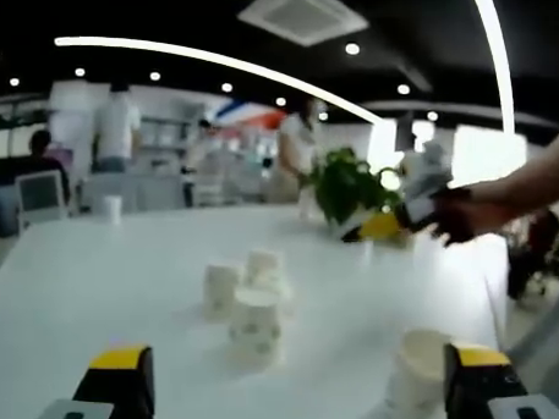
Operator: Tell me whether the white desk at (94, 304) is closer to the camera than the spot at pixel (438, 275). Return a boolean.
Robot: True
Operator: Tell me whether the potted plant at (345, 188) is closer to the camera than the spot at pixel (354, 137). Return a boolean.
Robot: True
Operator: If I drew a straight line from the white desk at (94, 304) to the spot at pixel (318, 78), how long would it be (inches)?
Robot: About 200.0 inches
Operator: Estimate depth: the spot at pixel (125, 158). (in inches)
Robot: About 80.8 inches
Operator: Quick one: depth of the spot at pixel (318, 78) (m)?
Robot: About 4.521 metres
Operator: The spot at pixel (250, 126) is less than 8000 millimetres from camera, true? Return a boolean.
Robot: True
